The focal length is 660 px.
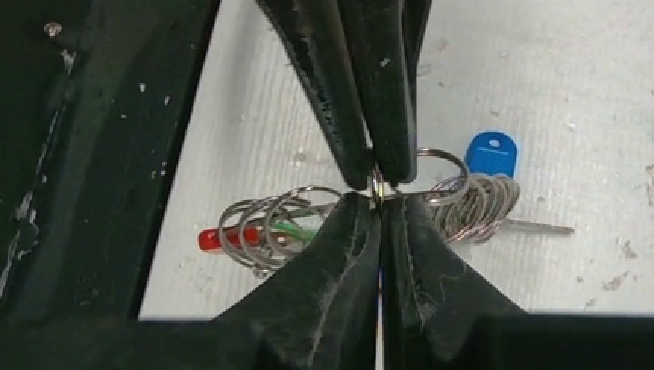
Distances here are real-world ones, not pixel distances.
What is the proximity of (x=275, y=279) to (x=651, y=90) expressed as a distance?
26.9cm

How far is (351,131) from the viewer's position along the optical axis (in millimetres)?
139

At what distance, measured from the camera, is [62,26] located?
349 mm

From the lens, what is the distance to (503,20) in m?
0.319

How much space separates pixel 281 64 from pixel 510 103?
0.377ft

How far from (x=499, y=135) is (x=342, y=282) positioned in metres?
0.225

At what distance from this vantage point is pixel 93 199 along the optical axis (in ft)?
1.082

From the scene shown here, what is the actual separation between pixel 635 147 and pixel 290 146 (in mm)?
164

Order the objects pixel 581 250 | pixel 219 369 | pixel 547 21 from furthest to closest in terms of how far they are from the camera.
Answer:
pixel 547 21 → pixel 581 250 → pixel 219 369

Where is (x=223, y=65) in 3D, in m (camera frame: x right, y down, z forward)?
(-0.051, -0.060, 0.334)

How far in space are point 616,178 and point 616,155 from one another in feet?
0.036

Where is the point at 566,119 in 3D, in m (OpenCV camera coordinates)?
(0.115, -0.032, 0.305)

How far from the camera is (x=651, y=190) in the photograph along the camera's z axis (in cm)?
29.4

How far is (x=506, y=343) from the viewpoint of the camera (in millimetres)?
35

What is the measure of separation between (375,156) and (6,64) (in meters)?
0.274

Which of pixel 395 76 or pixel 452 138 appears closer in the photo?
pixel 395 76

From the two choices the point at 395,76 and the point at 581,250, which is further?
the point at 581,250

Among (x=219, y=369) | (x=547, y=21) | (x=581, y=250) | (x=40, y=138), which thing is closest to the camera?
(x=219, y=369)

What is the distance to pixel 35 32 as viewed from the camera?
1.148 feet

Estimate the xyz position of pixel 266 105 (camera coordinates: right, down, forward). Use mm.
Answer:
(-29, -40, 327)

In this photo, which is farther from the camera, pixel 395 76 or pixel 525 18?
pixel 525 18

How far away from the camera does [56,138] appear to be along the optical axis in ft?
1.109

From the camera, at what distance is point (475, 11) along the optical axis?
32.1 cm
